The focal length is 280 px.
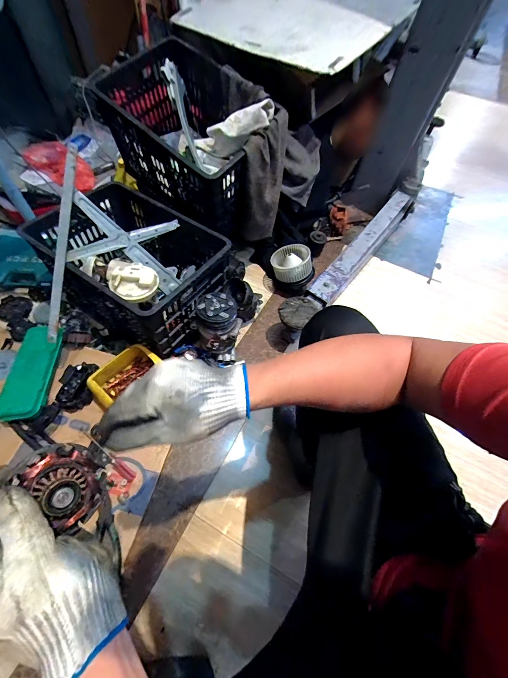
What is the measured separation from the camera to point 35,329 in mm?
854

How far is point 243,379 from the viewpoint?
0.937 feet

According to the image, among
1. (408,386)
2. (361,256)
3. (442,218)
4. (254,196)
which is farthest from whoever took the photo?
(442,218)

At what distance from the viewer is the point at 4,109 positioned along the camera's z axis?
132.2 cm

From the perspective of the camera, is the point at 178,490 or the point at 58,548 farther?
the point at 178,490

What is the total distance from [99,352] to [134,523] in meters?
0.482

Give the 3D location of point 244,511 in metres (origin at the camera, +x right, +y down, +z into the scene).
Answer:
(-0.023, 0.421, 0.678)

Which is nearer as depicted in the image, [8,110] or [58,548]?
[58,548]

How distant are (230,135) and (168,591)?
113.7cm

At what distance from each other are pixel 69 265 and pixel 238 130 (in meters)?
0.582

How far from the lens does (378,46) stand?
117.0cm

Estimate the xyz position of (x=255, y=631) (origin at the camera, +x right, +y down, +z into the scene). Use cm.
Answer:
(0.3, 60.0, 57.1)

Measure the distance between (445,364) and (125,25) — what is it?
5.357 ft

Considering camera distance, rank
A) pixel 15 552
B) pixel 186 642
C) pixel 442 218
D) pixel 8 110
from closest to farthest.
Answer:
pixel 15 552, pixel 186 642, pixel 8 110, pixel 442 218

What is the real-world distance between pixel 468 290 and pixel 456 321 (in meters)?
0.193

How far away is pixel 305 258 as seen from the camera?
1060 mm

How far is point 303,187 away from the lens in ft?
3.518

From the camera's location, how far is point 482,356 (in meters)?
0.258

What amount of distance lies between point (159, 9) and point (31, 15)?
0.571m

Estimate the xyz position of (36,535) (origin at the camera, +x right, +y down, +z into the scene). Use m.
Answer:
(-0.159, 0.143, 0.203)

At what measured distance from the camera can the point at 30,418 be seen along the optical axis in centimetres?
73.7

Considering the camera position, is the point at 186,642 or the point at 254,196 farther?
the point at 254,196

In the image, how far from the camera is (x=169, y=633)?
1.830 ft
